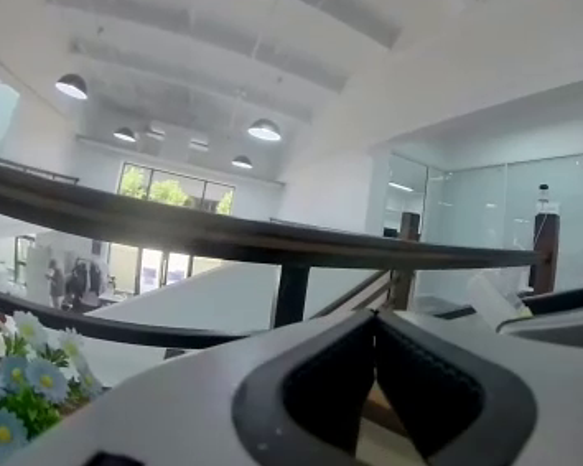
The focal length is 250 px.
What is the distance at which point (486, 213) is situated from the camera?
10.369 ft

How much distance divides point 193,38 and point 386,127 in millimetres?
3406

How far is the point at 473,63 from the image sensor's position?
153.7 centimetres

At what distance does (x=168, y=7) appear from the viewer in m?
2.94

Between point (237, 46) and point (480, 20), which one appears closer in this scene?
point (480, 20)

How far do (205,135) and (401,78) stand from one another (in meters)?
4.78

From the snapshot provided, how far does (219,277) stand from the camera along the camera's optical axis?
1.97 metres

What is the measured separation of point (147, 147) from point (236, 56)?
3.43m

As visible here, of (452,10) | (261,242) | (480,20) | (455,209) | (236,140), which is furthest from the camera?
(236,140)

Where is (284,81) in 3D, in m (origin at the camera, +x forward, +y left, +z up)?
(4.366, 0.278, 2.894)

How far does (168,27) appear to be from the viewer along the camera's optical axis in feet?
10.49

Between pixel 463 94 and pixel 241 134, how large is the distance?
17.677 feet

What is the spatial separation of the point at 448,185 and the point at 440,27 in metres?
2.83

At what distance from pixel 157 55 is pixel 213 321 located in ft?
16.05

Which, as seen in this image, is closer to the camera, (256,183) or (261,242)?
(261,242)

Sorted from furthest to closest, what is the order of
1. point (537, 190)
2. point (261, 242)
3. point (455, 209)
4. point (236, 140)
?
point (236, 140) → point (455, 209) → point (537, 190) → point (261, 242)

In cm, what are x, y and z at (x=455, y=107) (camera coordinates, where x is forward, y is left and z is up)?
(177.0, -147.8, 116.0)

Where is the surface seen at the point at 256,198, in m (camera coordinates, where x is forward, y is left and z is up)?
(6.396, 0.901, 0.853)

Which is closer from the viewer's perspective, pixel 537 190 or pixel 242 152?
pixel 537 190

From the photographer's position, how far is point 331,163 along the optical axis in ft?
14.84

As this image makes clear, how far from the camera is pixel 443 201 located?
400.2 cm

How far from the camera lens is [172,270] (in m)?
7.15

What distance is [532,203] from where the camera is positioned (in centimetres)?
241.8
